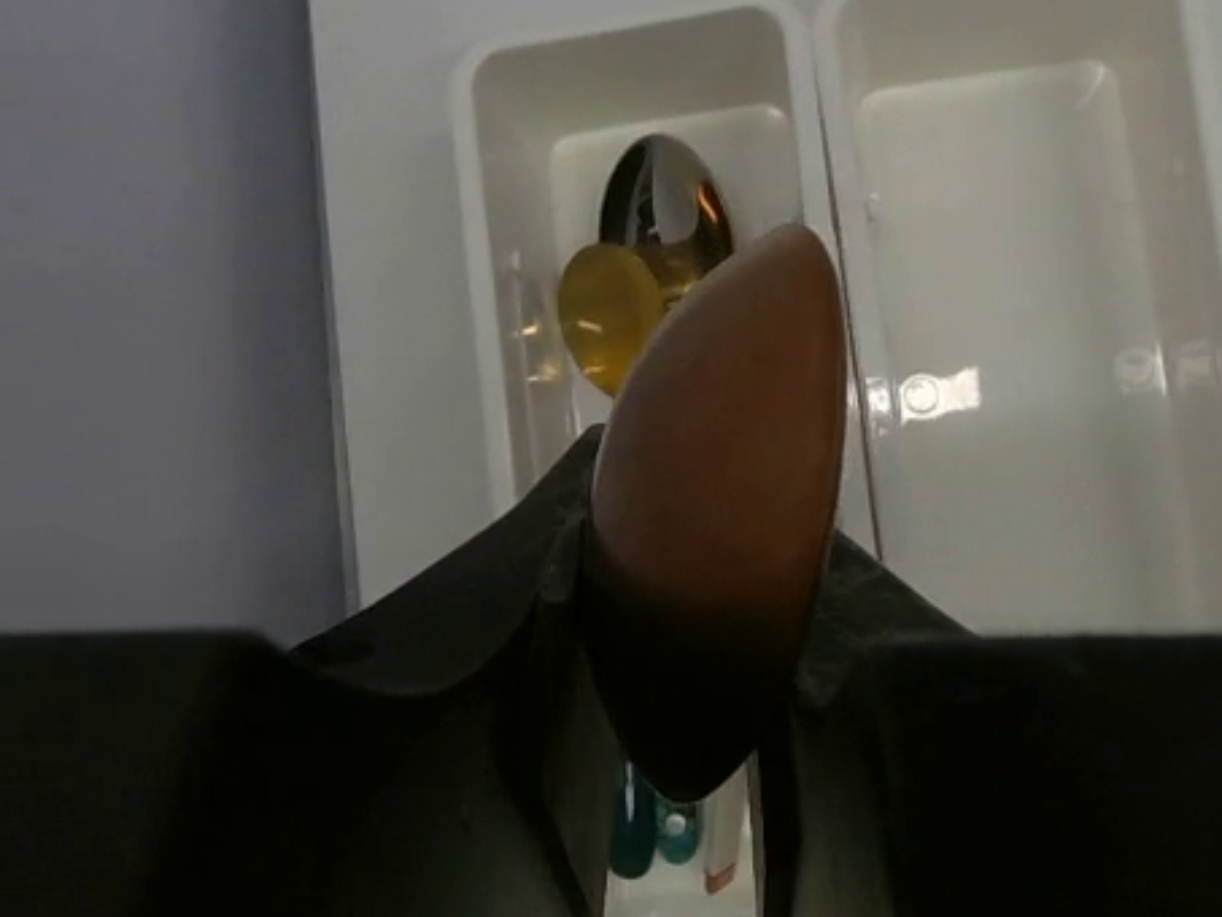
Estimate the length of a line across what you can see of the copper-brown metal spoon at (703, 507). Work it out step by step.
Actual span ≈ 2.2 cm
Edge pixels: (590, 493), (834, 524)
Span in pixels = √((834 − 590)² + (524 − 493)²) = 246 px
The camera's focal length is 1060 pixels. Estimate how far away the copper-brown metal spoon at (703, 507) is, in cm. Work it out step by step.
Distance from the camera = focal length × actual span ÷ span in pixels = 1060 × 2.2 ÷ 246 = 9.5 cm
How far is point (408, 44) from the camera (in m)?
0.356
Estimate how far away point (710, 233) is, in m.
0.307
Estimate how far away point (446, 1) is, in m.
0.356
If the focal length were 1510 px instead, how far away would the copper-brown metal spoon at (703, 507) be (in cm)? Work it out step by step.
Distance from the camera = focal length × actual span ÷ span in pixels = 1510 × 2.2 ÷ 246 = 13.5 cm
